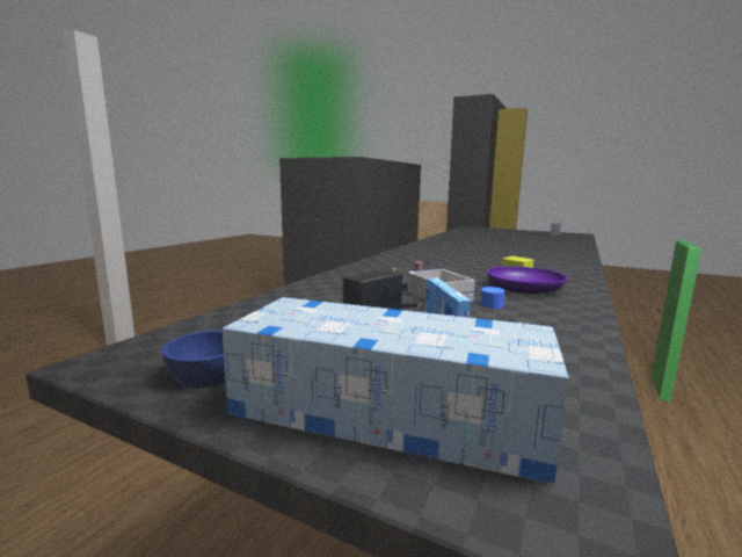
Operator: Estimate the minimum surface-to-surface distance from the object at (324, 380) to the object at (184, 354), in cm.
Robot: 2.6 cm.
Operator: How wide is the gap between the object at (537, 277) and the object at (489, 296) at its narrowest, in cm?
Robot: 6.0 cm.
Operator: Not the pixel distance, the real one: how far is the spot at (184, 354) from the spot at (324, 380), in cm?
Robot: 18.9 cm.
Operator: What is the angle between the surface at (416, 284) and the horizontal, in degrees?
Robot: 90°.
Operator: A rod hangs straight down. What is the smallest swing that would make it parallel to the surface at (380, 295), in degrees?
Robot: 0°.
